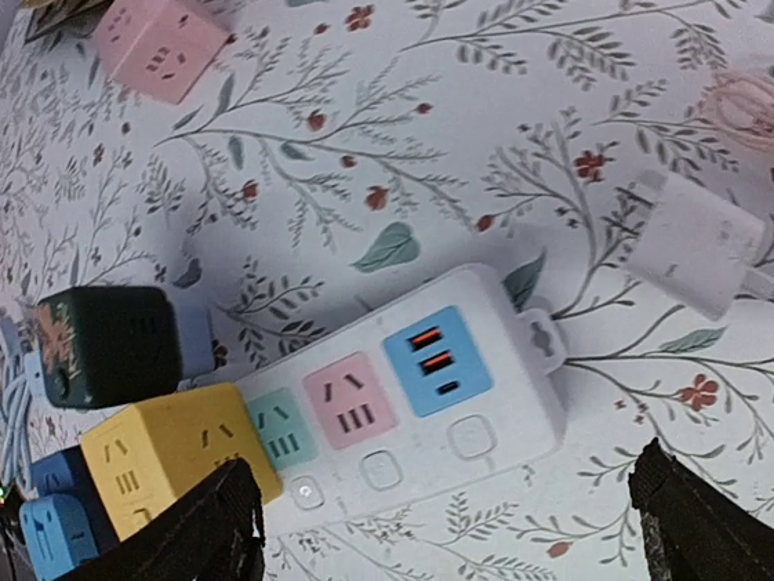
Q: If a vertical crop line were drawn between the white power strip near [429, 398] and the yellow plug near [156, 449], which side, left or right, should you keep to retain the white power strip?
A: Right
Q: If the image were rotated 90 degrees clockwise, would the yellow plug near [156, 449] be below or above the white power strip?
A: Above
